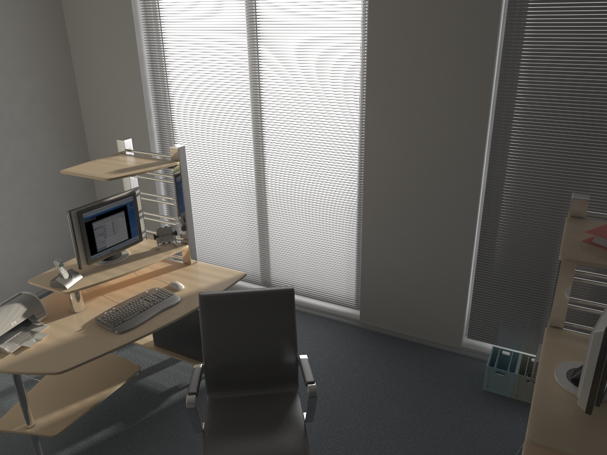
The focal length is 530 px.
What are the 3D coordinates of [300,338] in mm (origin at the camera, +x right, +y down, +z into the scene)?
(-25, 862, 4078)

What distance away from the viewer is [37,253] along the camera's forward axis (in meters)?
4.70

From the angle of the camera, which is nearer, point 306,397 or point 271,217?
point 306,397

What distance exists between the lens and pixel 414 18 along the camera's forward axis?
127 inches

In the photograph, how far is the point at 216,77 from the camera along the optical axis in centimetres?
426

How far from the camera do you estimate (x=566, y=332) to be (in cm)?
255

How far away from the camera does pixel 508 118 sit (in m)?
3.23

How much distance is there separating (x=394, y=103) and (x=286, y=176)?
1082mm

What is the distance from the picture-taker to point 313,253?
4.27 meters

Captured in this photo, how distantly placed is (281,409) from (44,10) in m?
3.82

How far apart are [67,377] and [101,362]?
21 centimetres

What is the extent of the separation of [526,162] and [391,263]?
117 centimetres

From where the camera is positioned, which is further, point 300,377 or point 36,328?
point 300,377

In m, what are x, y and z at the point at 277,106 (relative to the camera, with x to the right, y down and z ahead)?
(-0.20, -0.91, 3.95)

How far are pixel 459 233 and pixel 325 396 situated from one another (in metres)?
1.41

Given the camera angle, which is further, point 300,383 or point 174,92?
point 174,92

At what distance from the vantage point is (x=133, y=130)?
15.2ft

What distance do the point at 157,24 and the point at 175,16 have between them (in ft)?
0.66

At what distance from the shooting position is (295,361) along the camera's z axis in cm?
271

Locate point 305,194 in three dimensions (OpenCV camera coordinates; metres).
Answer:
(0.02, -0.26, 4.10)

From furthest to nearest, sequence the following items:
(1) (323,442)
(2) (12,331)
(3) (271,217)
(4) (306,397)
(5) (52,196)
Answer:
1. (5) (52,196)
2. (3) (271,217)
3. (4) (306,397)
4. (1) (323,442)
5. (2) (12,331)

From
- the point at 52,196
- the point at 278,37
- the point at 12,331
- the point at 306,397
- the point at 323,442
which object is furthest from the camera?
the point at 52,196

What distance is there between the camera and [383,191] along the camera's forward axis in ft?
12.2
